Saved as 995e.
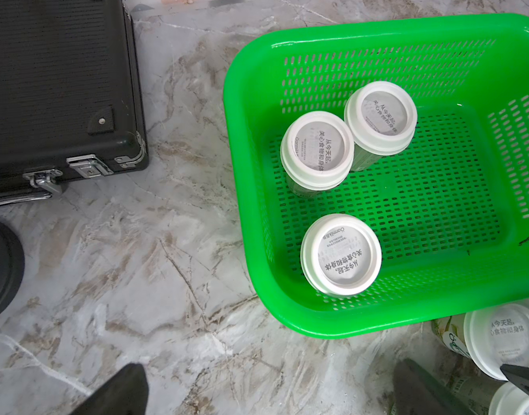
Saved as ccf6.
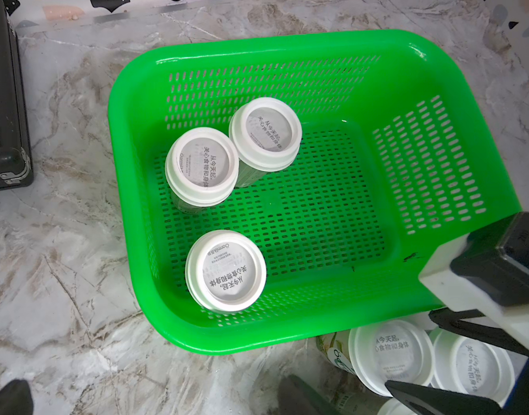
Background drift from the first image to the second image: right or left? left
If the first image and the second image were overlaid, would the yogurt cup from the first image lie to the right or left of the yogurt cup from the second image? right
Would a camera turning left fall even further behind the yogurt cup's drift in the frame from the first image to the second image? no
